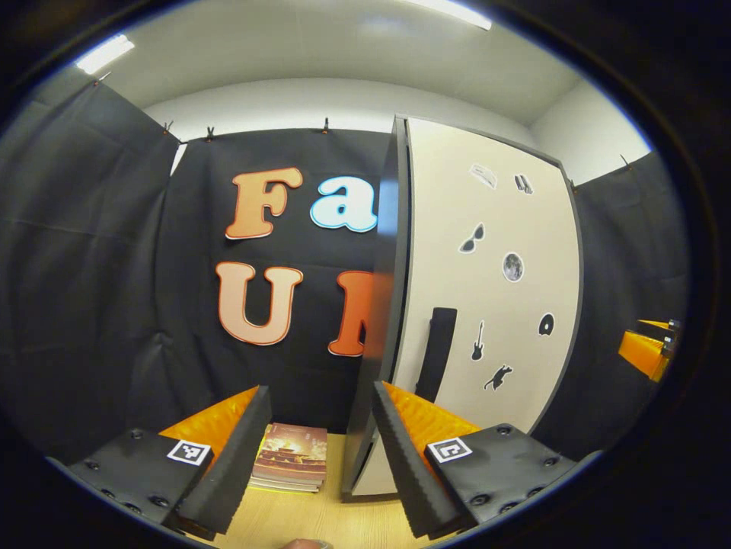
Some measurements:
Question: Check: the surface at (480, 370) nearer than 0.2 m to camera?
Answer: no

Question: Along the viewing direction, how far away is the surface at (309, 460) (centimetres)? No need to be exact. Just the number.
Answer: 41

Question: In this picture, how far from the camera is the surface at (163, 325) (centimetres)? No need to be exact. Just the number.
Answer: 66

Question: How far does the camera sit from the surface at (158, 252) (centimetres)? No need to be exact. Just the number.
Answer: 68

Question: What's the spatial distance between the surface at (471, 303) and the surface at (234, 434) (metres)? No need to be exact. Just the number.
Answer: 0.31

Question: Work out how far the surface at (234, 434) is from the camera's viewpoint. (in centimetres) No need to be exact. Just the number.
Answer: 7

